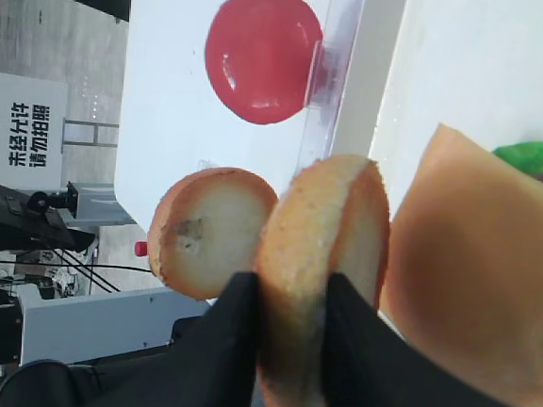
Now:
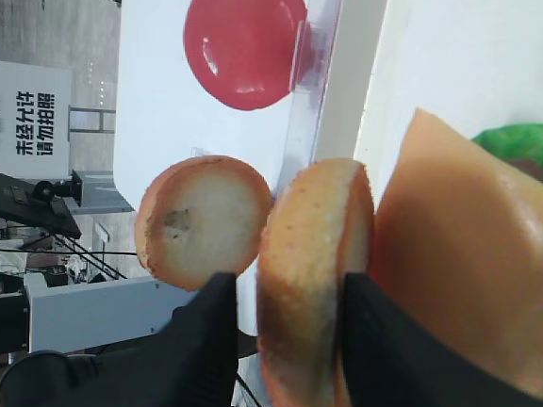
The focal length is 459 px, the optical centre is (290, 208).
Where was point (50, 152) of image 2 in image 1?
[43, 163]
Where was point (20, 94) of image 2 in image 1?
[15, 105]
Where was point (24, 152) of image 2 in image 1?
[17, 163]
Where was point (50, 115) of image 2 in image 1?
[44, 127]
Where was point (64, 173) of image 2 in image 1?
[57, 185]
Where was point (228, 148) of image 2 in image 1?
[238, 160]
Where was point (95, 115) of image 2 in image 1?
[89, 128]
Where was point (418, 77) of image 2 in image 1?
[430, 96]
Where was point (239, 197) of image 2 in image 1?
[251, 208]
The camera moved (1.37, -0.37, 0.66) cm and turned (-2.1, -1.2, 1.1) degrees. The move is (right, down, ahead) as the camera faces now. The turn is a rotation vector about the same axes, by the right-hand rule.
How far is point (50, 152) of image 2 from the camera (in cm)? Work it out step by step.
Match in image 1: (43, 163)
Lens distortion: small
Without the rotation = (43, 163) rotated by (2.1, 1.2, -1.1) degrees = (53, 151)
Parallax in x = 53 - 50 = 3 px, too small to triangulate
Depth by eye: about 231.0 cm
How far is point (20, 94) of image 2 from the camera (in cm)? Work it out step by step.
Match in image 1: (15, 105)
Lens distortion: small
Without the rotation = (15, 105) rotated by (2.1, 1.2, -1.1) degrees = (24, 94)
Parallax in x = 24 - 20 = 4 px, too small to triangulate
Depth by eye: about 217.8 cm
